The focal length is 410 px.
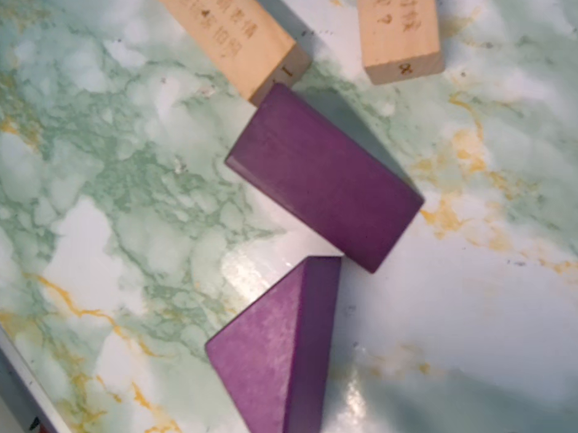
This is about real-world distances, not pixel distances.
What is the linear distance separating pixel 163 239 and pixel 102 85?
0.07 m

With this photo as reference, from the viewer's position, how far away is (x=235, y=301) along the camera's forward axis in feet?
0.50

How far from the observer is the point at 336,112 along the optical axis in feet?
0.48

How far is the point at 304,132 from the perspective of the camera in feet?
0.43

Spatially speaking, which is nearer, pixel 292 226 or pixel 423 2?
pixel 423 2

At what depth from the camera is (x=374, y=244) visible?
0.435ft

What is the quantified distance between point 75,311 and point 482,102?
6.72 inches

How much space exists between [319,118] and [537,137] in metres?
0.07

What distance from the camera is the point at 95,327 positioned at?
178 millimetres

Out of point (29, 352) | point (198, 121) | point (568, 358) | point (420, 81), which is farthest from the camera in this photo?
point (29, 352)

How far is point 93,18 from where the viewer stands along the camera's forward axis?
0.20 m

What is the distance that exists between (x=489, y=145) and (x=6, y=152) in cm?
20.3

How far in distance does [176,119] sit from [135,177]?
0.03m

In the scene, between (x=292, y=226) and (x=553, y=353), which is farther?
(x=292, y=226)

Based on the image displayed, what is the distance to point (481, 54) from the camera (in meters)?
0.13

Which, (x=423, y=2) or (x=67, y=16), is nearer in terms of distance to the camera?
(x=423, y=2)

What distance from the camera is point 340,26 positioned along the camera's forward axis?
148 mm

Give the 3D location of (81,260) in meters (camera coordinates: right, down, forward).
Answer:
(-0.079, 0.017, 0.184)

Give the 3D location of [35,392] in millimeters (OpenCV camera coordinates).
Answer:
(-98, 66, 188)

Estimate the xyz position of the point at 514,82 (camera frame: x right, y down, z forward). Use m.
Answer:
(0.073, -0.040, 0.122)

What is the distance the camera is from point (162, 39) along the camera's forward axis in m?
0.18

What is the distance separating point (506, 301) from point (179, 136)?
132 mm

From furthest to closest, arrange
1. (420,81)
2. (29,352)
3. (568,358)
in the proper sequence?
1. (29,352)
2. (420,81)
3. (568,358)
